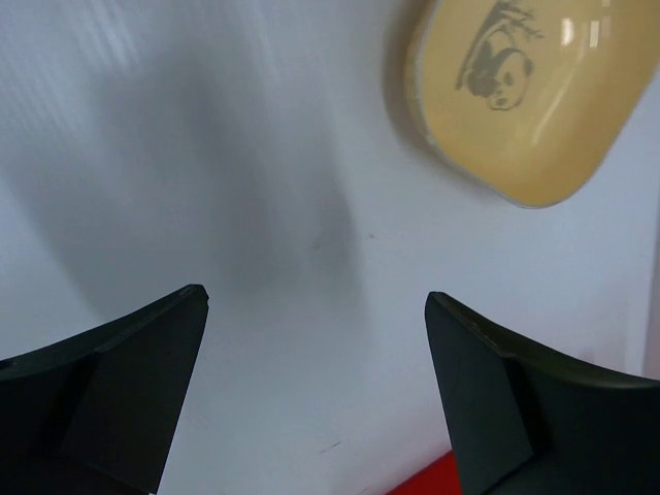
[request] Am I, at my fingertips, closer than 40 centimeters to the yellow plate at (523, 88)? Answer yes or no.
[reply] yes
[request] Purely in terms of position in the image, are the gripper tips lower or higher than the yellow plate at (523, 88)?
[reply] lower
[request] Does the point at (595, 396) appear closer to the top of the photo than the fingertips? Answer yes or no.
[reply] no
